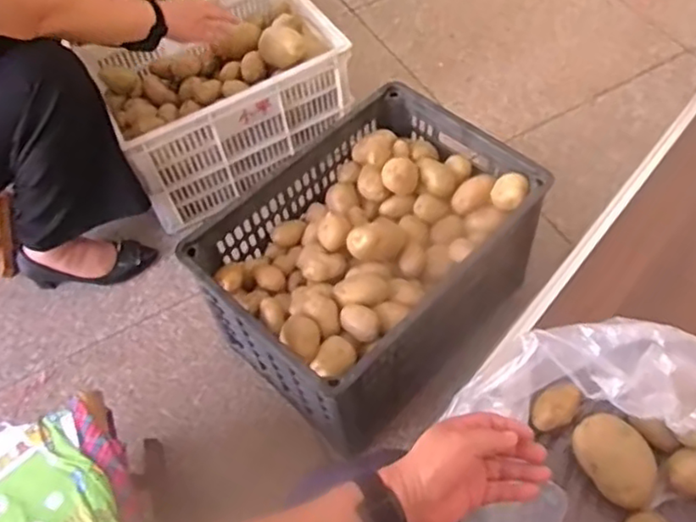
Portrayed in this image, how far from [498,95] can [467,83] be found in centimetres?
8.2

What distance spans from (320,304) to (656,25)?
122.8 centimetres

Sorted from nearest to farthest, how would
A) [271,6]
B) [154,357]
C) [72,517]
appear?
1. [72,517]
2. [154,357]
3. [271,6]

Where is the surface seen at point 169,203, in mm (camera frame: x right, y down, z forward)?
(-348, -111, 1232)

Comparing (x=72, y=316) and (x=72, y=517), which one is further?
(x=72, y=316)

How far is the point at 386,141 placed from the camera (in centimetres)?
106.9

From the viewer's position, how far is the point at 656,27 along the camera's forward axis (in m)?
1.54

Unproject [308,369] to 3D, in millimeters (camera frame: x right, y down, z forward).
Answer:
(-52, 144, 831)

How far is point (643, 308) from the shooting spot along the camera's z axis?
2.733 ft

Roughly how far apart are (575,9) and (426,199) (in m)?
0.91

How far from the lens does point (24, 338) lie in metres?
1.19

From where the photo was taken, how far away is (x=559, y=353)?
669 millimetres

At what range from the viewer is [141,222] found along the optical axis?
1.26m

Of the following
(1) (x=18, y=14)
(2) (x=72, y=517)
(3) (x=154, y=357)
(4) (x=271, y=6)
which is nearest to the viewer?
(2) (x=72, y=517)

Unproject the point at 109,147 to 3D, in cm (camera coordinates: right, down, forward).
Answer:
(-39.6, -18.9, 105.7)

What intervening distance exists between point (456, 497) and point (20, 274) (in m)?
1.02

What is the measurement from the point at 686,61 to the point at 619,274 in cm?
86.2

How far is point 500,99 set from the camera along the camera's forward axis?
1.44m

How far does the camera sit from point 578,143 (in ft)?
4.35

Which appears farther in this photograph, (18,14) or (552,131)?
(552,131)

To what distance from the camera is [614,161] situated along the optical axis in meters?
1.29

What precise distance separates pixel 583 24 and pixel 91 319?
1333 mm

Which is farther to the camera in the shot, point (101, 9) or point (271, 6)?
point (271, 6)
